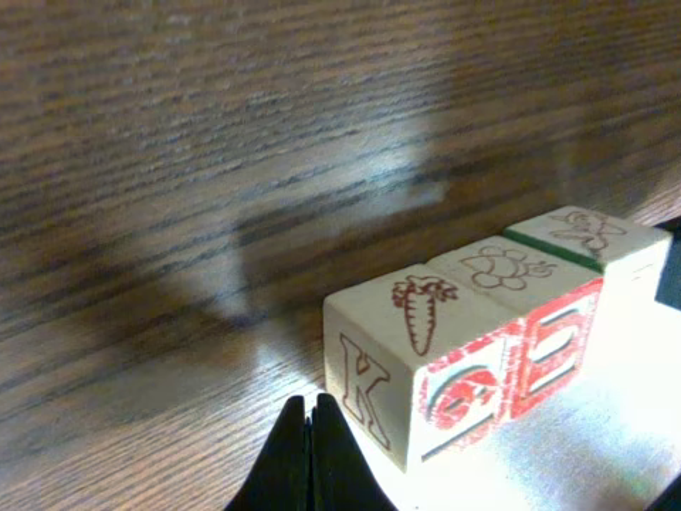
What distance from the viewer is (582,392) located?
0.213 meters

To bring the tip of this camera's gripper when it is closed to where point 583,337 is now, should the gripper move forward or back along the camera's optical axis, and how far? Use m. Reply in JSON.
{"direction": "forward", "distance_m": 0.024}

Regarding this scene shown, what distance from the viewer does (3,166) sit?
6.5 centimetres

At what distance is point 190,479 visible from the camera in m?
0.103

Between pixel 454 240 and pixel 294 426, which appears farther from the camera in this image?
pixel 454 240

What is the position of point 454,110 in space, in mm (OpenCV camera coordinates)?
(27, -35, 111)

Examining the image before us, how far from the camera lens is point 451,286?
0.109 m

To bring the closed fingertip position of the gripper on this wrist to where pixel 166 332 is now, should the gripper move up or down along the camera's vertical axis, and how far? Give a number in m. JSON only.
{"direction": "up", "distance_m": 0.019}

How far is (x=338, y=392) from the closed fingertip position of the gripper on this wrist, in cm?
1.7

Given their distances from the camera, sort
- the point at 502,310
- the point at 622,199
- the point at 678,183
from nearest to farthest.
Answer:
the point at 502,310
the point at 622,199
the point at 678,183

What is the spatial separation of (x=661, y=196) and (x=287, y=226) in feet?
0.552

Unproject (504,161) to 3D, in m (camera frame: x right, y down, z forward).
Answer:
(0.044, -0.026, 0.127)

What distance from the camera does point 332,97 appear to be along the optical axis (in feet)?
0.301

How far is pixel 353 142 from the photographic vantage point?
0.098 metres

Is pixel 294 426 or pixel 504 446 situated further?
pixel 504 446

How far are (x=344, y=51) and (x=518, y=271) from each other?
0.066m

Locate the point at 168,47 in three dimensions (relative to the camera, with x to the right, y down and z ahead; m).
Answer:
(-0.028, -0.033, 0.072)

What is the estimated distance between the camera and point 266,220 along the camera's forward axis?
0.092m

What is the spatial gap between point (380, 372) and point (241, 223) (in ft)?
0.134

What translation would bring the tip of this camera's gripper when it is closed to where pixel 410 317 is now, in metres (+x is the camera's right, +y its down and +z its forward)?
(0.021, -0.021, 0.004)

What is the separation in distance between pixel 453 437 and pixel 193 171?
77 mm

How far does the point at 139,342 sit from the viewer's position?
0.280 ft

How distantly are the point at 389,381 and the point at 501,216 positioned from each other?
6.7cm

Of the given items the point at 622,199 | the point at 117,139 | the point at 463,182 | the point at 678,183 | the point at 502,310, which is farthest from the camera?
the point at 678,183

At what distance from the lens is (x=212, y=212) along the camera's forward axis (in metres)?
0.085

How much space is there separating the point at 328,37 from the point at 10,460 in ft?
0.318
